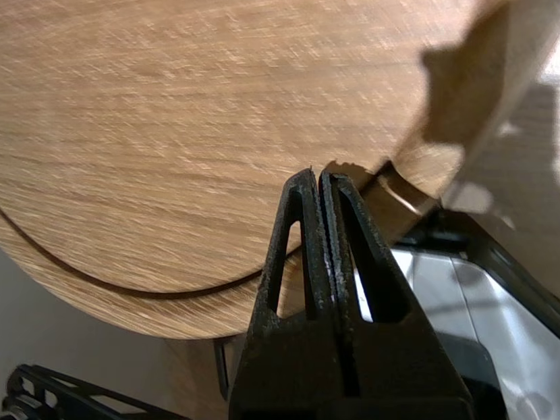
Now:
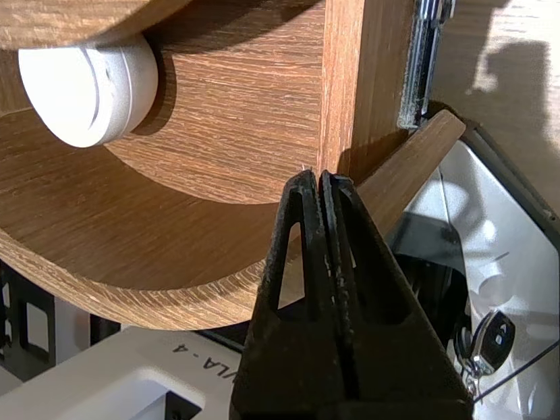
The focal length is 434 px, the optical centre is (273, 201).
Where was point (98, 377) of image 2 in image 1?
out of view
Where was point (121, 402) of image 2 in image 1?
out of view
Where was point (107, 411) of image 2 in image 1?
out of view
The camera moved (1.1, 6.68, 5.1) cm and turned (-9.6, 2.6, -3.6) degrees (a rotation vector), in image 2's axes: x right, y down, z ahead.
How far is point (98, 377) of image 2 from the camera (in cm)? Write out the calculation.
In image 1: out of view, so can't triangulate
Depth by eye ≈ 30.5 cm
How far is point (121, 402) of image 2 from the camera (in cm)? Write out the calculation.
In image 1: out of view, so can't triangulate
Depth by eye ≈ 30.7 cm
